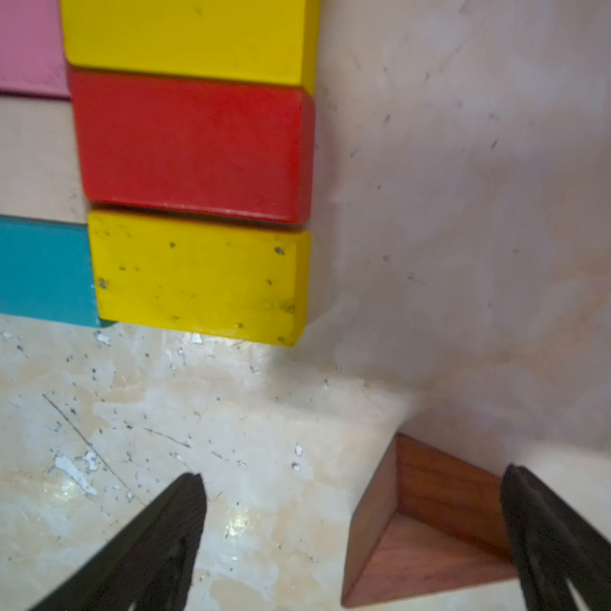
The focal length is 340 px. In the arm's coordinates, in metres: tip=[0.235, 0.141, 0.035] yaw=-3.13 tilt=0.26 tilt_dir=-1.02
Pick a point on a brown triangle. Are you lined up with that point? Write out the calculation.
Brown triangle: pixel (425, 528)
Going straight down, the gripper lands at: (364, 424)
Gap right in the image ≈ 0.020 m
Gap up in the image ≈ -0.009 m
Image right, in the arm's axes = (cos(yaw), sin(yaw)) = (cos(-3.13), sin(-3.13)) = (-1.000, -0.012)
Image up, in the arm's axes = (-sin(yaw), cos(yaw)) = (0.012, -1.000)
Move = gap right × image right + gap up × image up = 0.020 × (-1.000, -0.012) + (-0.009) × (0.012, -1.000) = (-0.020, 0.009) m
New position = tip + move = (0.235, 0.141) + (-0.020, 0.009) = (0.215, 0.150) m
Length of the move = √((-0.020)² + 0.009²) = 0.022 m
Lined up (within 0.02 m)? 0.022 ≥ 0.02, so no
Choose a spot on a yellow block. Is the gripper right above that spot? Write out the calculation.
Yellow block: pixel (197, 275)
Going straight down, the gripper lands at: (364, 424)
Gap right in the image ≈ -0.047 m
Gap up in the image ≈ 0.054 m
Image right, in the arm's axes = (cos(yaw), sin(yaw)) = (cos(-3.13), sin(-3.13)) = (-1.000, -0.012)
Image up, in the arm's axes = (-sin(yaw), cos(yaw)) = (0.012, -1.000)
Move = gap right × image right + gap up × image up = -0.047 × (-1.000, -0.012) + 0.054 × (0.012, -1.000) = (0.048, -0.053) m
New position = tip + move = (0.235, 0.141) + (0.048, -0.053) = (0.283, 0.088) m
Length of the move = √(0.048² + (-0.053)²) = 0.072 m
Lined up (within 0.02 m)? 0.072 ≥ 0.02, so no
